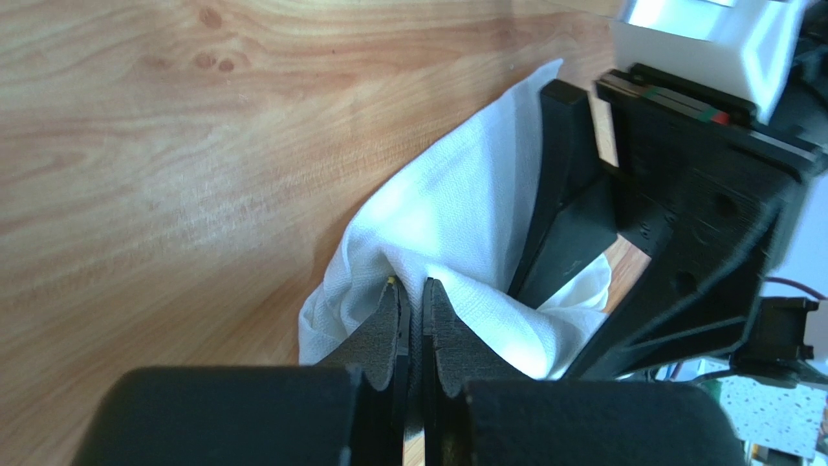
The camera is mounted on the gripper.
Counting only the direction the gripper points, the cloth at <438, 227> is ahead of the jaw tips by 3 cm.
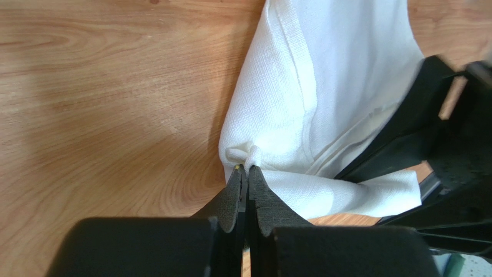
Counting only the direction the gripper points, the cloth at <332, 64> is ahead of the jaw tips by 9 cm.
